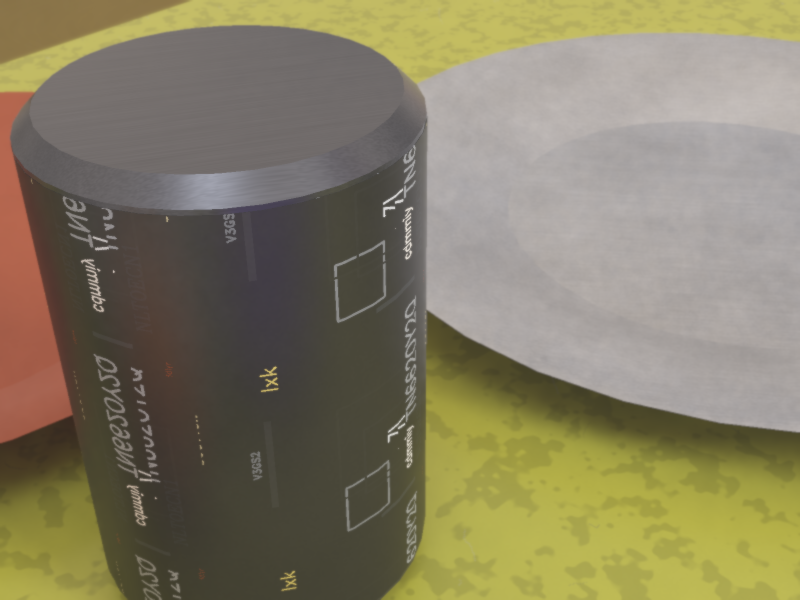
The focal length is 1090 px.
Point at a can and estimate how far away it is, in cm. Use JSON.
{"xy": [239, 306], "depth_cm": 17.7}
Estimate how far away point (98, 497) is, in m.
0.220
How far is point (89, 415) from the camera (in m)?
0.204
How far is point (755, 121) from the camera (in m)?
0.429
